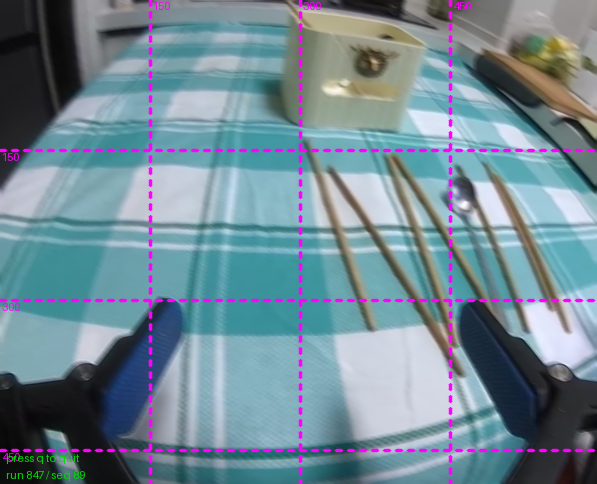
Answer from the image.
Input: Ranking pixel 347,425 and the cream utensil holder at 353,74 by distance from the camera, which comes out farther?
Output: the cream utensil holder at 353,74
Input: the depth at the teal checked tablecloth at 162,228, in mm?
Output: 255 mm
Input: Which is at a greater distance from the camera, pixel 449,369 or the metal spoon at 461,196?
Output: the metal spoon at 461,196
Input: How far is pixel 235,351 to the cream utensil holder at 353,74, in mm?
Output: 308 mm
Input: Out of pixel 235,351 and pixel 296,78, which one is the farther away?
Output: pixel 296,78
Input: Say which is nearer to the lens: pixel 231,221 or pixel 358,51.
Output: pixel 231,221
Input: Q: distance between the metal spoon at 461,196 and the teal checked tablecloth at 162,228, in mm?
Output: 286 mm
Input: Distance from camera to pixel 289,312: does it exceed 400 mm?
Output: no
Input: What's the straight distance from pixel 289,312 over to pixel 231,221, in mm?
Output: 95 mm
